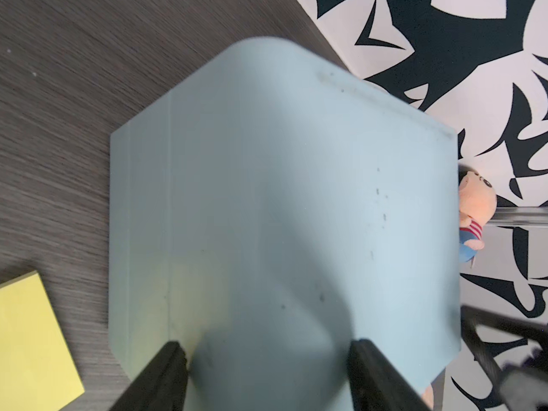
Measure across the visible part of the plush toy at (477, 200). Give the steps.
True span: about 13.9 cm
Edges: (477, 173), (478, 250)
Span in pixels = sqrt((478 - 477)^2 + (250 - 173)^2) = 77 px
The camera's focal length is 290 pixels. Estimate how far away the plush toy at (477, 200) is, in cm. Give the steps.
Depth = focal length * true span / span in pixels = 290 * 13.9 / 77 = 52.4 cm
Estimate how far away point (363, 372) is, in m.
0.08
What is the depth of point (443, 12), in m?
0.33
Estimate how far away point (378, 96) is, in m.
0.11
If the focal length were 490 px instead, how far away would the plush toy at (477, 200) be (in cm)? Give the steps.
Depth = focal length * true span / span in pixels = 490 * 13.9 / 77 = 88.5 cm
